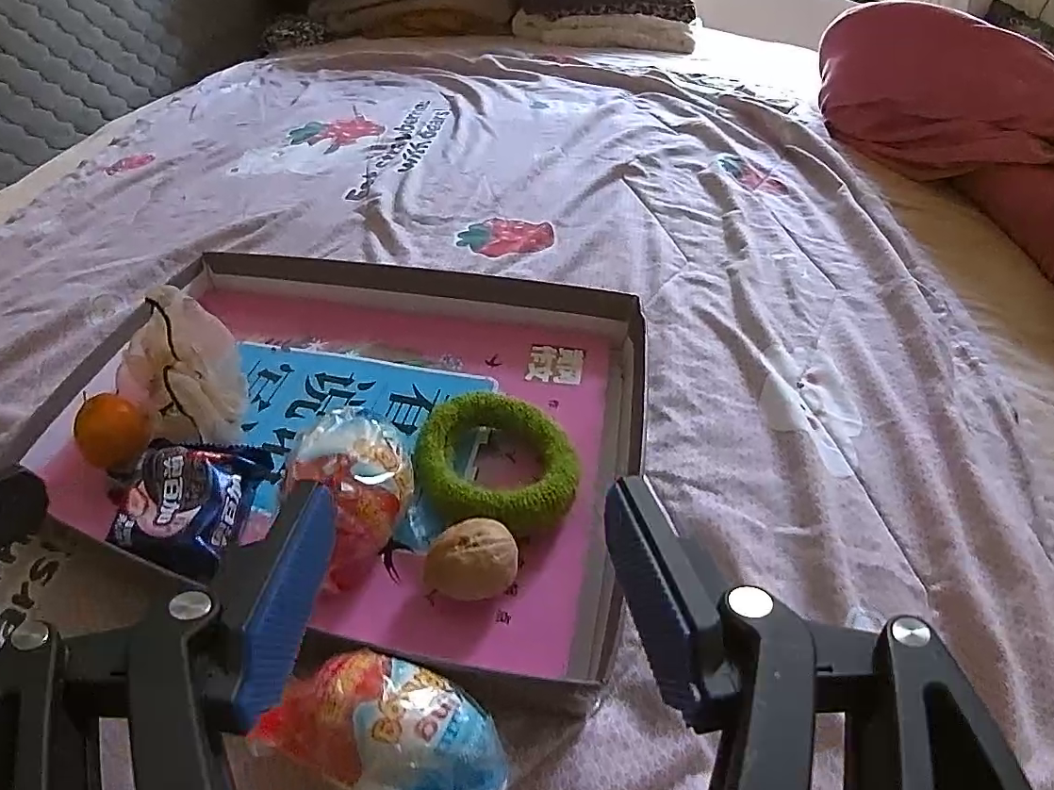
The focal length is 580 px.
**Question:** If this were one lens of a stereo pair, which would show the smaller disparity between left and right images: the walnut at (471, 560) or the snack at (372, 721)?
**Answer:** the walnut

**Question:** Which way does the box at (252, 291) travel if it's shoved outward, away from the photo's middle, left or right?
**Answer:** left

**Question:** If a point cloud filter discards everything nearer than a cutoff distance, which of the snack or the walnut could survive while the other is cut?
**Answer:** the walnut

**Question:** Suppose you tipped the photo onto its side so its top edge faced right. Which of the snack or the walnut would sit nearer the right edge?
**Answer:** the walnut

